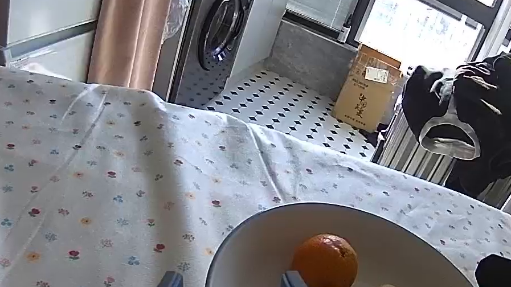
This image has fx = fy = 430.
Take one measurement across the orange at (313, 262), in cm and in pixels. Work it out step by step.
Physical span: about 4.2 cm
Edge pixels: (291, 265), (356, 259)
Span in pixels = sqrt((356 - 291)^2 + (265 - 259)^2) = 65 px
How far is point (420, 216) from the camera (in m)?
0.399
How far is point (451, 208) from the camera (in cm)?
43.3
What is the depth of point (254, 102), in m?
2.238
